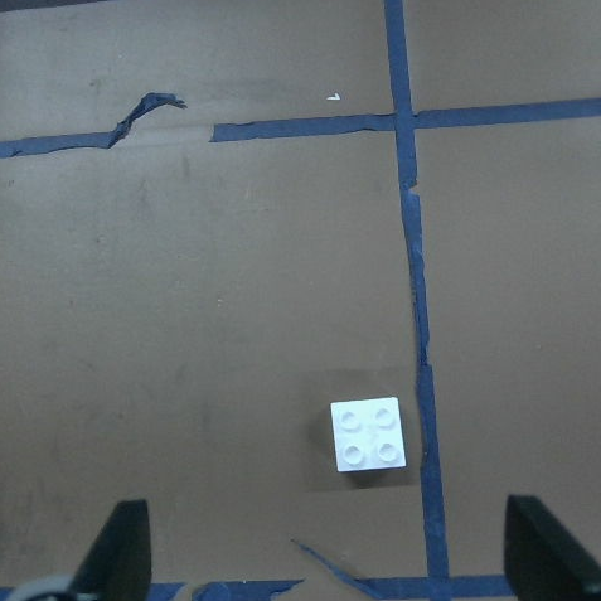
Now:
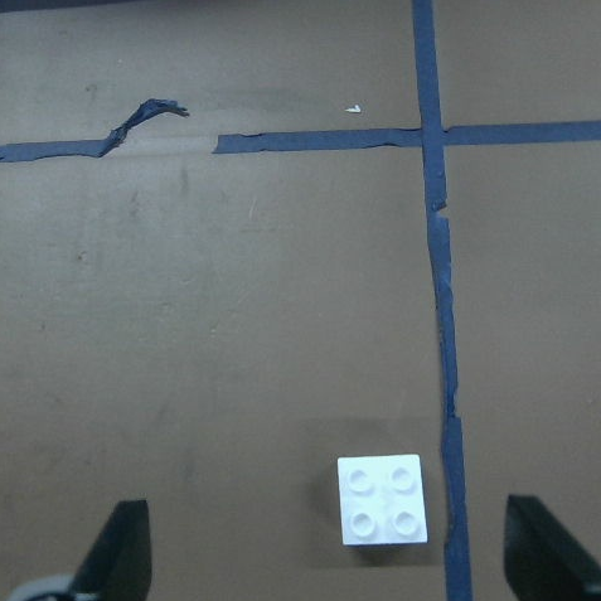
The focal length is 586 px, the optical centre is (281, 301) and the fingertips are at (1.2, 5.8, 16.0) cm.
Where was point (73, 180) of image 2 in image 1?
[86, 171]
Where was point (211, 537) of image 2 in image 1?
[228, 472]
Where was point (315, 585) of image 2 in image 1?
[316, 505]
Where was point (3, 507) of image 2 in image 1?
[51, 456]
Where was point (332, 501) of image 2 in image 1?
[327, 437]
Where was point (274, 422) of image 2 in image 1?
[275, 376]
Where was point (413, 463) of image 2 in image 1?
[393, 404]
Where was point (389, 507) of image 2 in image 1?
[374, 440]
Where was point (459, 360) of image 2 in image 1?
[429, 318]
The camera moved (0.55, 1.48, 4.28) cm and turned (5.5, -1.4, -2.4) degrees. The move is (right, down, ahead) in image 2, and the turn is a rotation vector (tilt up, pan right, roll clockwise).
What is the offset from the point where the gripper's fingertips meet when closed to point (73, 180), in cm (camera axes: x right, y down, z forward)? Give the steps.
Same point in image 1: (86, 171)
Lens distortion: small
Corrected for the turn = (86, 171) rotated by (-5.5, 1.4, 2.4) degrees = (109, 222)
Disparity in y = 222 - 180 = 42 px
Pixels from centre = 222 - 301 = -79 px
Depth = (focal length × move down - pixels from centre × move ahead) / disparity = (586 × 1.48 - (-79) × 4.28) / 42 = (867.28 - (-338.12)) / 42 = 1205.4 / 42 = 28.7 cm
Right of the camera = (x - centre x) × depth / focal length = (73 - 281) × 28.7 / 586 = -10.2 cm
Down from the camera = (y - centre y) × depth / focal length = (180 - 301) × 28.7 / 586 = -5.9 cm
From the fingertips = (right, down, depth) - fingertips = (-10.2, -5.9, 28.7) - (1.2, 5.8, 16.0) = (-11.4, -11.7, 12.7) cm
Would closing now pinch that exact spot? no
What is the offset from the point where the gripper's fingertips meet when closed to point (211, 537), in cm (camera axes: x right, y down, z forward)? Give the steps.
Same point in image 1: (228, 472)
Lens distortion: small
Corrected for the turn = (228, 472) rotated by (-5.5, 1.4, 2.4) degrees = (232, 532)
Disparity in x = 232 - 211 = 21 px
Pixels from centre = 232 - 281 = -49 px
Depth = (focal length × move right - pixels from centre × move ahead) / disparity = (586 × 0.55 - (-49) × 4.28) / 21 = (322.3 - (-209.72)) / 21 = 532.02 / 21 = 25.3 cm
Right of the camera = (x - centre x) × depth / focal length = (211 - 281) × 25.3 / 586 = -3.0 cm
Down from the camera = (y - centre y) × depth / focal length = (537 - 301) × 25.3 / 586 = 10.2 cm
From the fingertips = (right, down, depth) - fingertips = (-3.0, 10.2, 25.3) - (1.2, 5.8, 16.0) = (-4.2, 4.4, 9.3) cm
Would closing now pinch that exact spot? no
